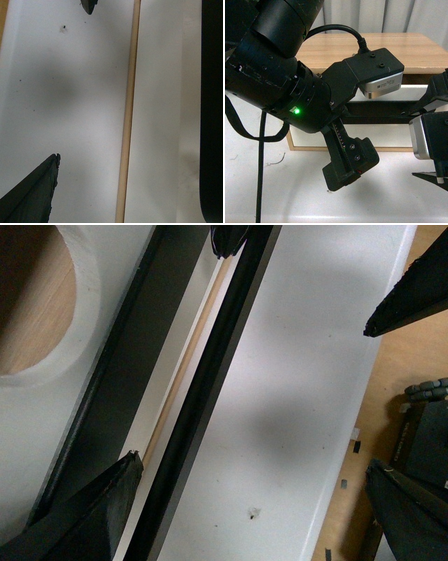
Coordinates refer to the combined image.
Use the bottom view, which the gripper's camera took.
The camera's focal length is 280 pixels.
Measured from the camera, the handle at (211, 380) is 9 centimeters away.
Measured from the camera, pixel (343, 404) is 24 centimeters away.
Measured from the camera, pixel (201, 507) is 25 centimeters away.
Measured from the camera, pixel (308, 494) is 24 centimeters away.
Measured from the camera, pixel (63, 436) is 9 centimeters away.
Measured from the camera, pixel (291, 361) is 26 centimeters away.
